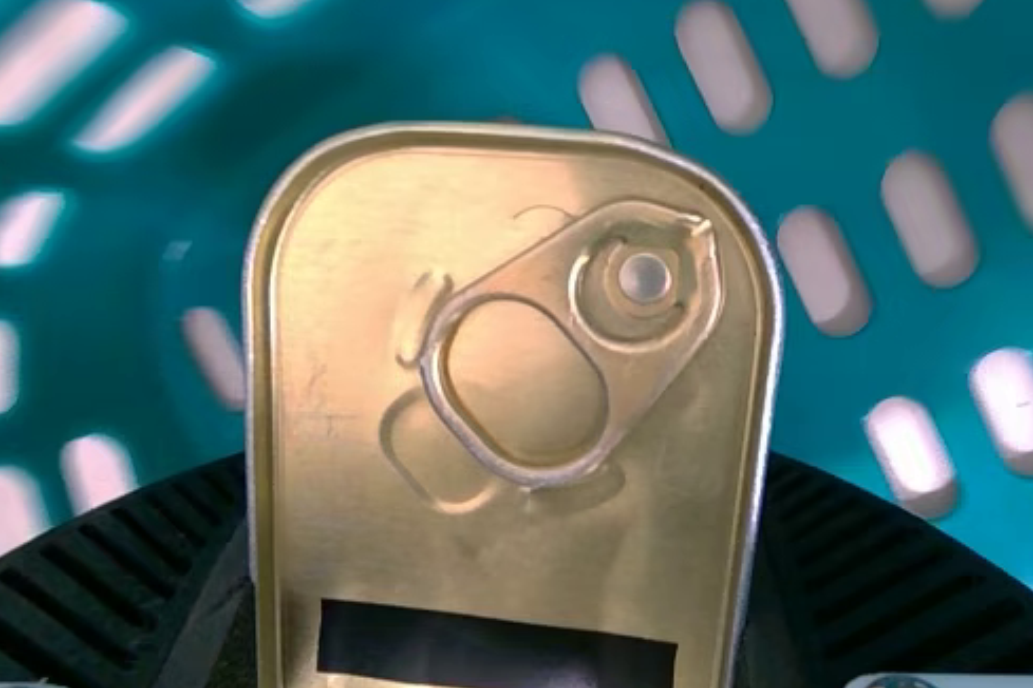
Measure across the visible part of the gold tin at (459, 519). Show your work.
Physical size ≈ 5.8 cm
Opposite edges: (252, 519), (759, 519)
Apparent size = 759 − 252 = 507 px
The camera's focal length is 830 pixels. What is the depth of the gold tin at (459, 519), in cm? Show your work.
Depth = focal length × physical size ÷ apparent size = 830 × 5.8 ÷ 507 = 9.5 cm
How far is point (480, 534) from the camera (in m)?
0.095
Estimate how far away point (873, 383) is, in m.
0.141
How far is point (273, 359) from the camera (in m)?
0.094
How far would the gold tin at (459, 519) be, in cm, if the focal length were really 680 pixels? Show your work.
Depth = focal length × physical size ÷ apparent size = 680 × 5.8 ÷ 507 = 7.8 cm
